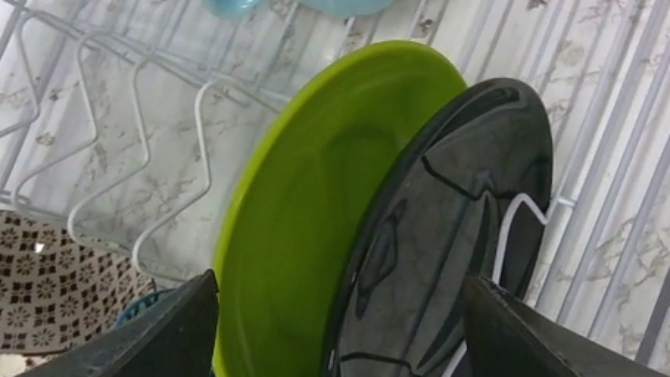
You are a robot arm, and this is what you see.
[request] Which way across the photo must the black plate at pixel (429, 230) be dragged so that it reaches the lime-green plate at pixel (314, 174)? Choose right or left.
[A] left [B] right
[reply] [A]
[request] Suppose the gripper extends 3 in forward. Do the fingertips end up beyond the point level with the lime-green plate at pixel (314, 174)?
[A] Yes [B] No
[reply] [A]
